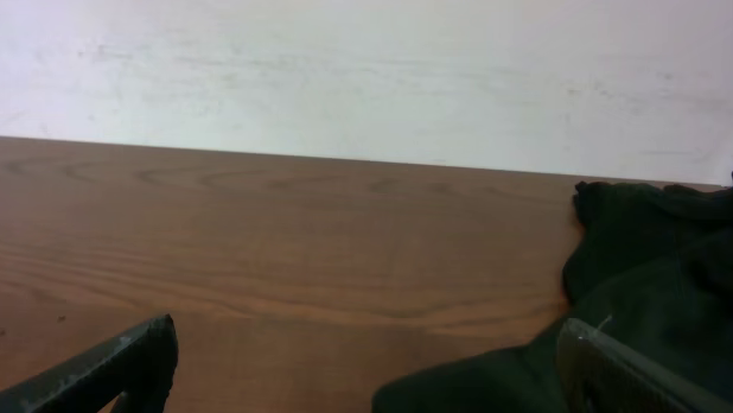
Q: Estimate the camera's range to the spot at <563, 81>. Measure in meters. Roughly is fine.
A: 0.55 meters
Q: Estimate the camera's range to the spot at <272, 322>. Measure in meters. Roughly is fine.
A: 0.32 meters
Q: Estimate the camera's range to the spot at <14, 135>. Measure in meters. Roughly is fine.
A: 0.64 meters
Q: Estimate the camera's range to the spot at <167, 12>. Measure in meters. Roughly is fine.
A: 0.53 meters
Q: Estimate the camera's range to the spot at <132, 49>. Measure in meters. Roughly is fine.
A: 0.56 meters
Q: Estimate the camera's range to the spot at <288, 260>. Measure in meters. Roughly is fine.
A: 0.40 meters
